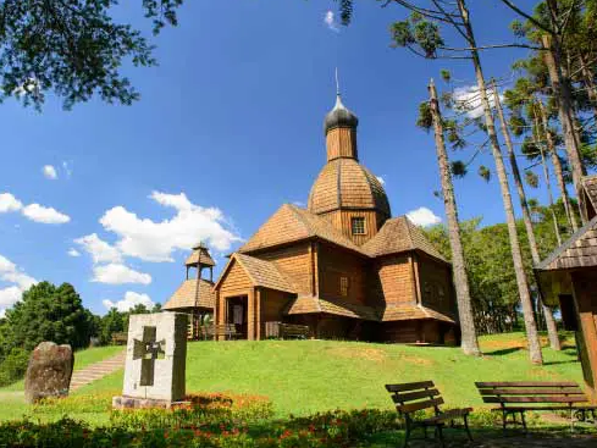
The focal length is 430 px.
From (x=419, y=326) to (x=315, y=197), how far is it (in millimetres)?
12325

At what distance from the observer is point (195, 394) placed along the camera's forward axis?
44.3 feet

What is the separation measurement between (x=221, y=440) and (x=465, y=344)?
62.6 ft

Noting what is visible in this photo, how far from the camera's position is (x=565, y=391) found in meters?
10.8

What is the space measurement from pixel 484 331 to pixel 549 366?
43832 mm

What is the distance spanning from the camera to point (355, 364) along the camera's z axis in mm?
17959

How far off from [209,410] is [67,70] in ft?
29.4

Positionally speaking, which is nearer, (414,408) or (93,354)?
(414,408)

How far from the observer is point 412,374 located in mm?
17366

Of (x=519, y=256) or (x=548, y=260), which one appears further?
(x=519, y=256)

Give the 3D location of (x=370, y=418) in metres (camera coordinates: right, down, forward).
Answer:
(1.48, 4.17, 9.72)

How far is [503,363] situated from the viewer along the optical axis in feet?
67.9

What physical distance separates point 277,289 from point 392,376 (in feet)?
31.6

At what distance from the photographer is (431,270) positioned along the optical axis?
107ft

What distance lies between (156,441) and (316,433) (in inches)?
99.4

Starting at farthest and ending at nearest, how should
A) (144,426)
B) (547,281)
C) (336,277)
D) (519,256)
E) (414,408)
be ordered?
1. (336,277)
2. (519,256)
3. (547,281)
4. (144,426)
5. (414,408)

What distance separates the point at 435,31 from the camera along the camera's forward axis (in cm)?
2472

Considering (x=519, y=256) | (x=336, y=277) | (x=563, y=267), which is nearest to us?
(x=563, y=267)

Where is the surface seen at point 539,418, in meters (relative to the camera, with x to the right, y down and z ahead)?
(5.58, 4.60, 11.30)

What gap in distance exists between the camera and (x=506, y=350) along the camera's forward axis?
27.7 m

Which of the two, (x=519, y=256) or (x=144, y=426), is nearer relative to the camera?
(x=144, y=426)

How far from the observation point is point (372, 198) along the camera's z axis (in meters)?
34.4

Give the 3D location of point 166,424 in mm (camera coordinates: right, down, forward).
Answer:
(-3040, 4577, 9662)
